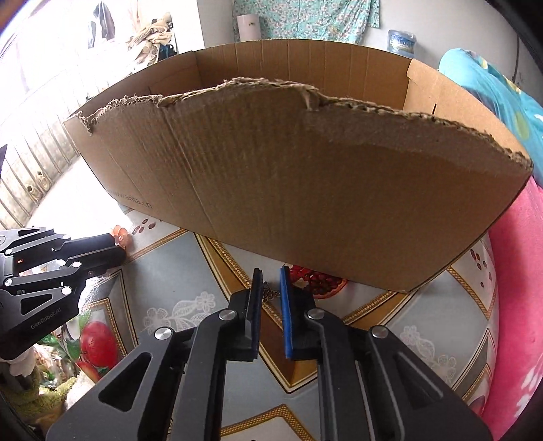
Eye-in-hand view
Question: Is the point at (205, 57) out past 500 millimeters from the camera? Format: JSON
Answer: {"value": false}

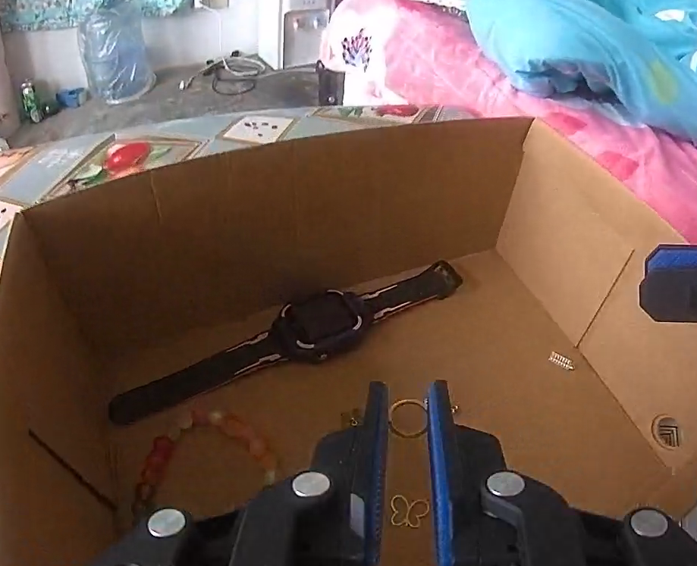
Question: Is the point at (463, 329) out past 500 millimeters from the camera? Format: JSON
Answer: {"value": false}

